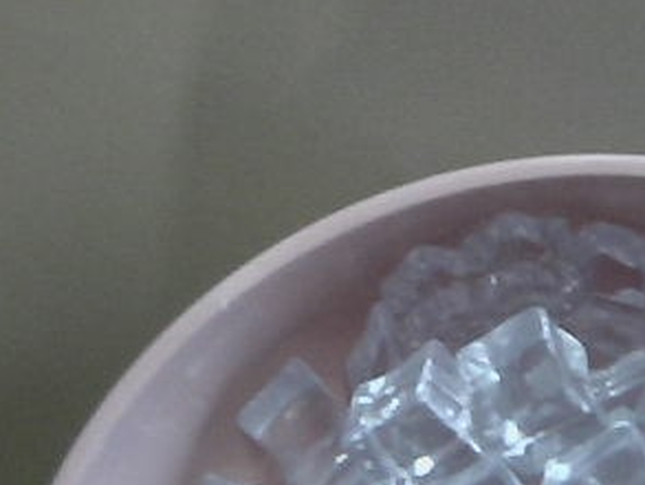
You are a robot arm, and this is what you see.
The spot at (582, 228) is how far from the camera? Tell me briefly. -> About 21.0cm.
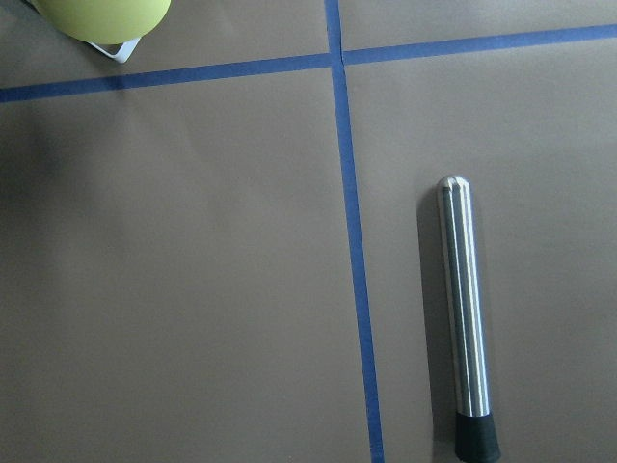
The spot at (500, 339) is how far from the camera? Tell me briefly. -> About 34.2cm.
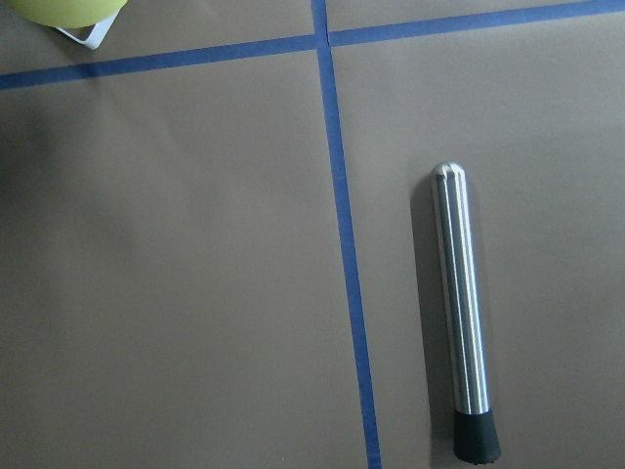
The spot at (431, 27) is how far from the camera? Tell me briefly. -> About 30.9cm.
